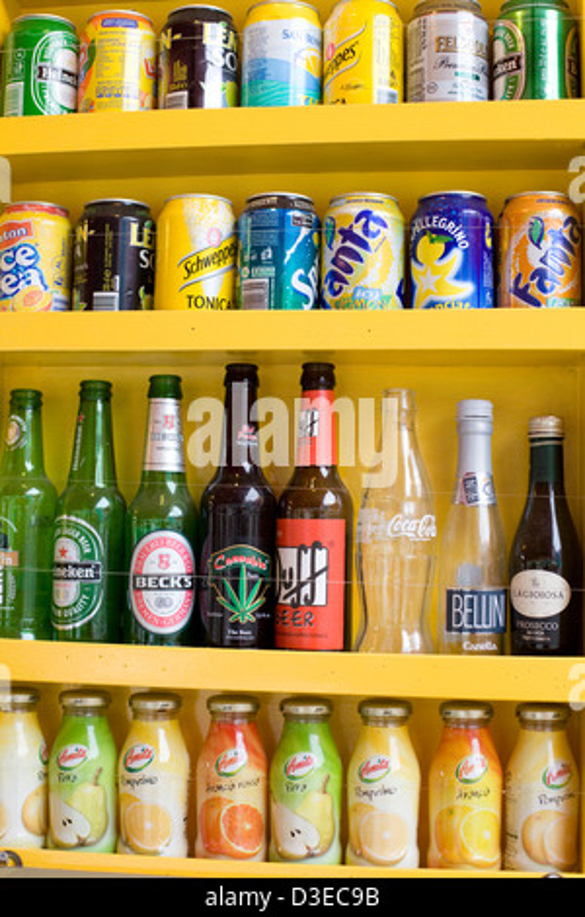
Could you estimate how far the juice bottle at pixel x=465, y=791 is from the camera in cm? Round it. Say it as you would aloud.
Answer:
one hundred twenty-three centimetres
Find the distance between the coca-cola glass bottle at pixel x=396, y=539 and the camera. I need it in cm. Round it. Say it as you would aloud.
Answer:
one hundred twenty-seven centimetres
Estimate the distance from the camera to the beer bottle at pixel x=314, y=529. I need it in cm. Round it. Say it as you would aloud.
Answer:
one hundred twenty-five centimetres
How far into the scene is the spot at pixel x=217, y=759, counting from the camera in cm? Round it. Say it as you would aloud.
Answer:
one hundred twenty-six centimetres
Compute the depth of the spot at pixel x=88, y=666 in camera coordinates. I need it in cm. Round it. Say it as you would aloud.
Answer:
one hundred twenty-four centimetres
Let me know the depth of the spot at pixel x=322, y=785. I need it in cm. Round it. Say it as you would aloud.
Answer:
one hundred twenty-four centimetres
How far is the spot at pixel x=211, y=506 from me, looking through this camera in cm? Round it. Say it as you would aloud.
Answer:
one hundred twenty-eight centimetres
